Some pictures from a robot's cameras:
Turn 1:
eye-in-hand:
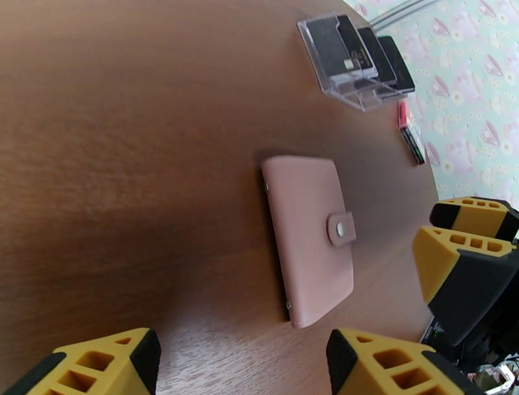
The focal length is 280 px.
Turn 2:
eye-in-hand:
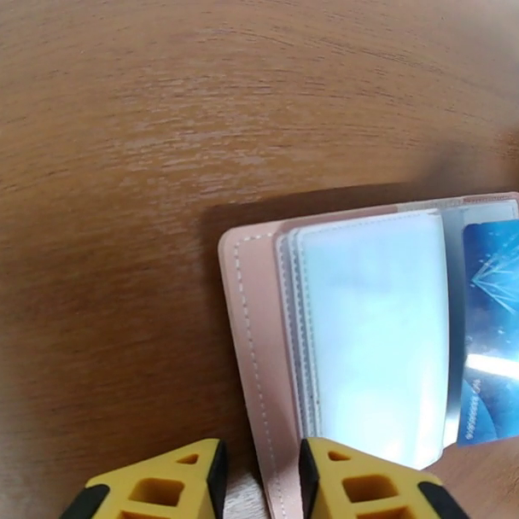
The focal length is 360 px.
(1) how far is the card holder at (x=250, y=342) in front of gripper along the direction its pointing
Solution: 1.3 cm.
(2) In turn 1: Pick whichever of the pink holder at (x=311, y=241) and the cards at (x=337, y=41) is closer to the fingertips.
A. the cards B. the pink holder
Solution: B
